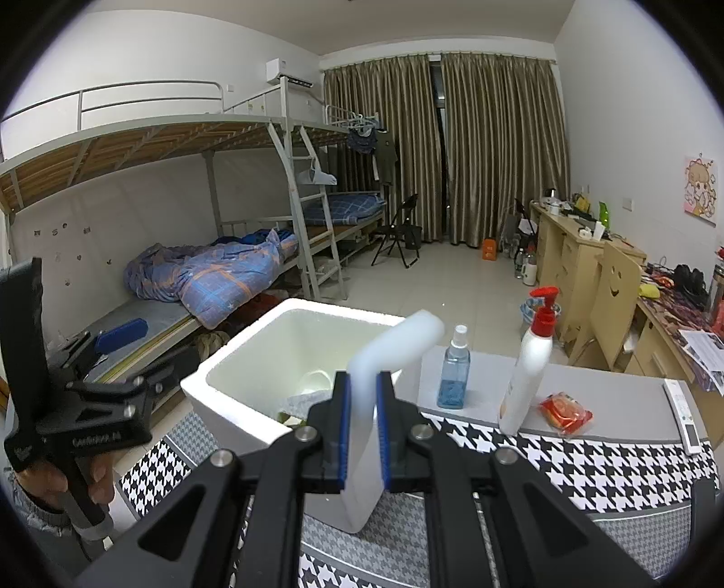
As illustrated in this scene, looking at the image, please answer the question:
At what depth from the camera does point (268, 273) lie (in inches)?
58.57

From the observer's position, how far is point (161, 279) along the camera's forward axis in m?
1.400

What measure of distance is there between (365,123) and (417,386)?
125.59 inches

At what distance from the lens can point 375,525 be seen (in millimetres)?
226

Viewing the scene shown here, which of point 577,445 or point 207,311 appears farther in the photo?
point 207,311

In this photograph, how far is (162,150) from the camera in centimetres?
135.0

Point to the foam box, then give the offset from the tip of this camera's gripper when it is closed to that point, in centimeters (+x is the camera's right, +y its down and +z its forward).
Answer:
[254,380], offset (-11.8, 4.2, 14.7)

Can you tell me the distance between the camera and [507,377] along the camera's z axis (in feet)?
1.319

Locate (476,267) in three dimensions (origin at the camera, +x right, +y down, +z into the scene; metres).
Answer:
(1.242, -0.443, 2.834)

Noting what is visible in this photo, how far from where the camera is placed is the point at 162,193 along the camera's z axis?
1.689 metres

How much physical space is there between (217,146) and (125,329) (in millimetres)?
2460

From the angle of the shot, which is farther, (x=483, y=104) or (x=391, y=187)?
(x=391, y=187)

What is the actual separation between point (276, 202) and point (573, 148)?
3.680m

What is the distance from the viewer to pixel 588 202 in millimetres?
1914

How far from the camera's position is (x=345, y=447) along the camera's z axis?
0.241 ft

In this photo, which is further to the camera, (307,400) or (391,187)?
(391,187)

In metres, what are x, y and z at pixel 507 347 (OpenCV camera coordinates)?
(0.942, 0.255, 1.626)

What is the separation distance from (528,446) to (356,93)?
14.014 feet
